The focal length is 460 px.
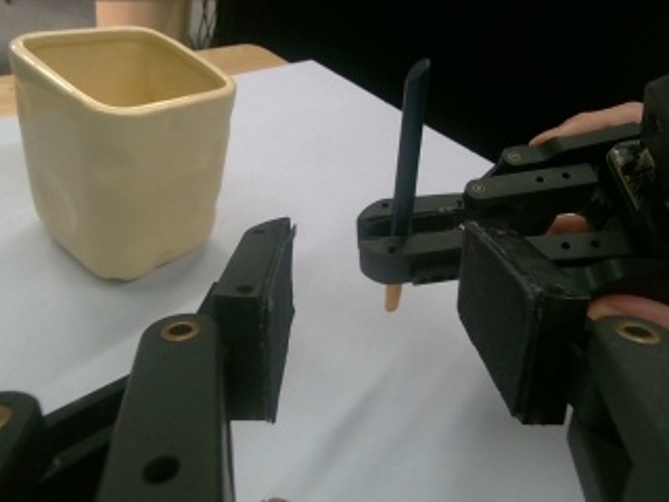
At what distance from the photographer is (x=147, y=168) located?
212 millimetres

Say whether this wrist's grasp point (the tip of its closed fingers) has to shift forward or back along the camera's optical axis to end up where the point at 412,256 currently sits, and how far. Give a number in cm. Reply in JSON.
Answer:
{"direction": "forward", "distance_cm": 5.4}

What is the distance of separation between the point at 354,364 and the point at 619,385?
0.696 ft

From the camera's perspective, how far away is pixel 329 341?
27.4 cm

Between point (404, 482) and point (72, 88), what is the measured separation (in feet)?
0.774

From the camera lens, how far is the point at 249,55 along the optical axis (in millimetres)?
616

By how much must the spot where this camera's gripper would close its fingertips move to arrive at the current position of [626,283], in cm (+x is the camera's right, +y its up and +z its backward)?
(8.8, -0.9, -3.9)

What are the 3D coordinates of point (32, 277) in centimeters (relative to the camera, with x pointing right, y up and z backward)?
(-16.6, -1.4, -24.7)

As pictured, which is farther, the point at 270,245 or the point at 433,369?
the point at 433,369

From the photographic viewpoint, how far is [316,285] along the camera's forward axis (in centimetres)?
30.6

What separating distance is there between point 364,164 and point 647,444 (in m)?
0.404

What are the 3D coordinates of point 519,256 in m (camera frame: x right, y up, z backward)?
(0.035, -0.001, -0.085)

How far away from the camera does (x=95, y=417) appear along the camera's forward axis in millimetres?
69

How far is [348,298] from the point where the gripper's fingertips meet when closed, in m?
0.196

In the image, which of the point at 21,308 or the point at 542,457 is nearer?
the point at 21,308

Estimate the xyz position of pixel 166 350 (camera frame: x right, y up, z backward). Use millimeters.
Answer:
(-26, -15, -69)

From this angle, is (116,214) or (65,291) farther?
(65,291)

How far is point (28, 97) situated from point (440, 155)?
0.393 metres

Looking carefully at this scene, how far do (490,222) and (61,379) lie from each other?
208 millimetres

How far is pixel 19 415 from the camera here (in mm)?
58

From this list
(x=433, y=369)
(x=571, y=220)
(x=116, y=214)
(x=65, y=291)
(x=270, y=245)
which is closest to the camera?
(x=270, y=245)

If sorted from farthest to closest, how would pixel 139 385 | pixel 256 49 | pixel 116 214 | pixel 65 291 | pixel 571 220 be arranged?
pixel 256 49 > pixel 65 291 > pixel 116 214 > pixel 571 220 > pixel 139 385

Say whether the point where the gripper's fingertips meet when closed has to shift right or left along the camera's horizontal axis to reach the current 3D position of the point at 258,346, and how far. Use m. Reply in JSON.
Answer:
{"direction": "left", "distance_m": 0.022}

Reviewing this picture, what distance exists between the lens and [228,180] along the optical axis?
36.3 centimetres

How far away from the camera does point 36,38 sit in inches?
8.37

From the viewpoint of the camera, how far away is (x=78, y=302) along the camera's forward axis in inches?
9.60

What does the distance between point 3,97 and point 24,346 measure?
0.935 feet
